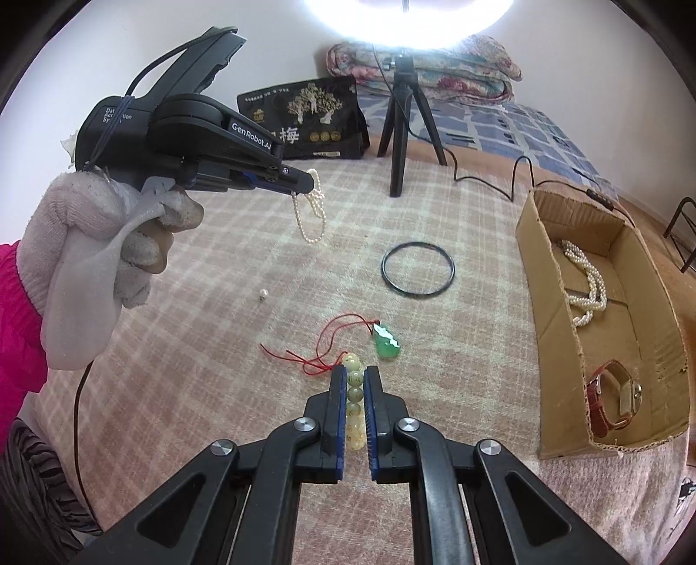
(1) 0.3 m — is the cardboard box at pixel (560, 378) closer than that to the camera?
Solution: yes
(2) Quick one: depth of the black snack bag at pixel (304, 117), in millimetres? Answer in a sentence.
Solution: The black snack bag at pixel (304, 117) has a depth from the camera of 371 mm.
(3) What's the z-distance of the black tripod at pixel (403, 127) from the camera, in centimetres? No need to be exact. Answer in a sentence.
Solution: The distance from the camera to the black tripod at pixel (403, 127) is 29 cm.
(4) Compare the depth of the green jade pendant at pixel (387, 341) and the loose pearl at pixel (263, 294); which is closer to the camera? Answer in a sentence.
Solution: Of the green jade pendant at pixel (387, 341) and the loose pearl at pixel (263, 294), the one in front from the camera's view is the green jade pendant.
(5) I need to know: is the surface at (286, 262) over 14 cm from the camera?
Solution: yes
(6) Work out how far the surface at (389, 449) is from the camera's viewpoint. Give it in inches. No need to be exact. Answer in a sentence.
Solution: The camera sees the surface at (389, 449) at a depth of 3 in.
